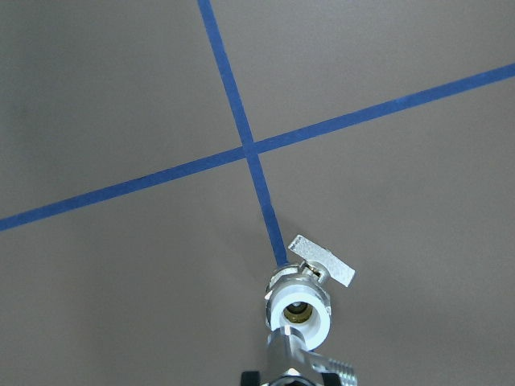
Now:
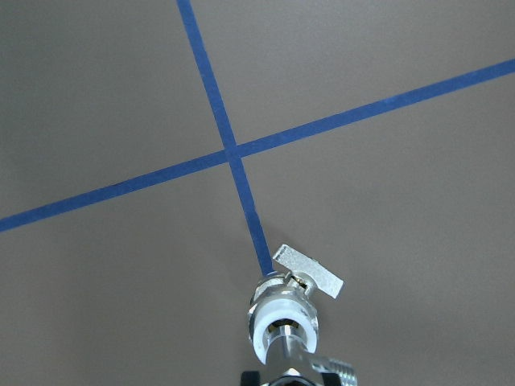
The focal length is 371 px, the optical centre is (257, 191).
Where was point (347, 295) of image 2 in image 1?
[358, 286]
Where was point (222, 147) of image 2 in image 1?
[240, 144]
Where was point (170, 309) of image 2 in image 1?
[189, 297]
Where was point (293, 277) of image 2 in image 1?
[307, 266]
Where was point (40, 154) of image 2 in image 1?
[69, 149]
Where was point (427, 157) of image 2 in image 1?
[437, 154]
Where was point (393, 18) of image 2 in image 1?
[404, 21]
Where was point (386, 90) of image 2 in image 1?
[398, 90]
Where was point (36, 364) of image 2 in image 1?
[62, 347]
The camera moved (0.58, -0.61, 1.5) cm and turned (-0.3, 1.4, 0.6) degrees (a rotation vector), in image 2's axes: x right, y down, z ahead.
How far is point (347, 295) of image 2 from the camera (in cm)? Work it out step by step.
Same point in image 1: (358, 286)
Lens distortion: small
Without the rotation = (358, 286) rotated by (0.3, -1.4, -0.6) degrees = (349, 282)
Parallax in y = 282 − 295 = -13 px
Pixels from centre = 282 − 191 = 91 px
Depth = (focal length × move down − pixels from centre × move ahead) ÷ parallax = (371 × (-0.61) − 91 × 1.5) ÷ (-13) = (-226.31 − 136.5) ÷ (-13) = -362.81 ÷ (-13) = 27.9 cm
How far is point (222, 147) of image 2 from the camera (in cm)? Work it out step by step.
Same point in image 1: (240, 144)
Lens distortion: small
Without the rotation = (240, 144) rotated by (0.3, -1.4, -0.6) degrees = (230, 142)
Parallax in x = 230 − 222 = 8 px, too small to triangulate
Depth ≈ 28.9 cm
